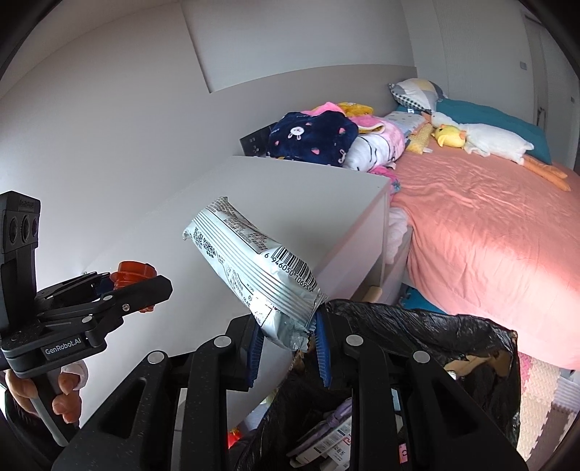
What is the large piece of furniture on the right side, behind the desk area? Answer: It is a bed with a pinkish-orange cover.
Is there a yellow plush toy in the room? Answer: Yes, there is.
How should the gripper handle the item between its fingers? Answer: Hold it with a light but steady pinch, since it looks thin and crumples easily, and let go once it is over the opening below.
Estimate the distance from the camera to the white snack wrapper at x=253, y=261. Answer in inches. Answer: 4.0 in
